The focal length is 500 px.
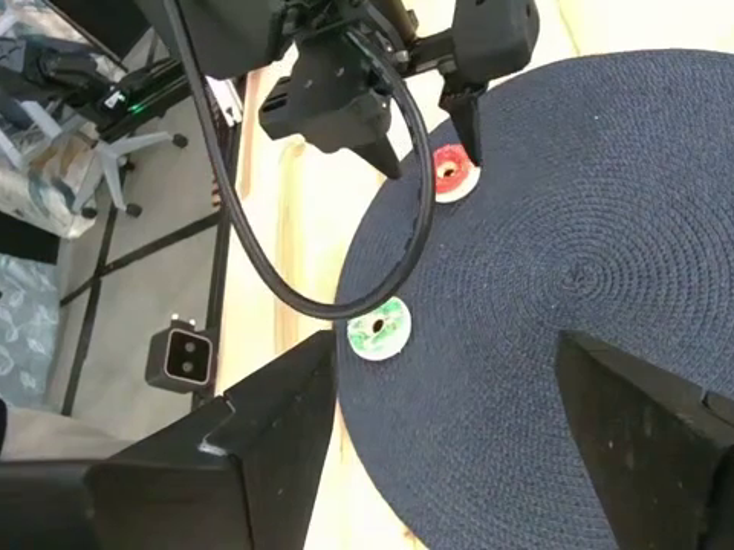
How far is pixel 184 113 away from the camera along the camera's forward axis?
2564mm

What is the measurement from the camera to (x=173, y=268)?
2062 millimetres

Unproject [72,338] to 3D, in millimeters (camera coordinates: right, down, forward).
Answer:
(-1263, 274, 2250)

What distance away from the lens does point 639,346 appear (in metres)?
0.279

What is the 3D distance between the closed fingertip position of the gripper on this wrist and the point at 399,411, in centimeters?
24.9

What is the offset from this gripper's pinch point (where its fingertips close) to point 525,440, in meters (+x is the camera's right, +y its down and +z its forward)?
(0.076, 0.082, 0.185)

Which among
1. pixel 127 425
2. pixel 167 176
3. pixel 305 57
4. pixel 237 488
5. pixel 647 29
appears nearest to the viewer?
pixel 237 488

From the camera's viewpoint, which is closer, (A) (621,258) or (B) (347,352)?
(A) (621,258)

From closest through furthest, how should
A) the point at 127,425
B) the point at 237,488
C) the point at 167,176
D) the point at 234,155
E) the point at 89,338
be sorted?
the point at 237,488 < the point at 234,155 < the point at 127,425 < the point at 89,338 < the point at 167,176

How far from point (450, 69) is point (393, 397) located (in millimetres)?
219

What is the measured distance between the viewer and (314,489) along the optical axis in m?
0.090

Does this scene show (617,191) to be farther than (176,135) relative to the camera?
No

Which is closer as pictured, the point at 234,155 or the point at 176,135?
the point at 234,155

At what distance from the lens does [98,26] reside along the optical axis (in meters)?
3.040

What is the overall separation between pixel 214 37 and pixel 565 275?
9.64 inches

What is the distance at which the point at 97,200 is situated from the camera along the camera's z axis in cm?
269.7

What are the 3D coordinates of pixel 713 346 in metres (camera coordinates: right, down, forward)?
(0.192, 0.040, 0.258)

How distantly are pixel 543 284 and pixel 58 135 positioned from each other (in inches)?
92.86

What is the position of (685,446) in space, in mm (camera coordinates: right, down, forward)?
(42, 23, 62)

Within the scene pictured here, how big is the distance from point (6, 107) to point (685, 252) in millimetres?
2603

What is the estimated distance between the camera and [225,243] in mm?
536

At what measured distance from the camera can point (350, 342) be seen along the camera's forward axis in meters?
0.391

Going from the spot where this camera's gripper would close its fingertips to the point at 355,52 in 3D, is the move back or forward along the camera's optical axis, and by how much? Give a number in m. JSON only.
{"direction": "forward", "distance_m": 0.148}

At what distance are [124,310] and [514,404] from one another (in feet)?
6.937

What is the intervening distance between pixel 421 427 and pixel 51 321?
2.470 m

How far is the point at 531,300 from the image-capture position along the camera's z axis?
0.327m

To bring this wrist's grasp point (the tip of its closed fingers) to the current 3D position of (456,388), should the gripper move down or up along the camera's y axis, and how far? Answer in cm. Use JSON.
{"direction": "down", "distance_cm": 5.8}
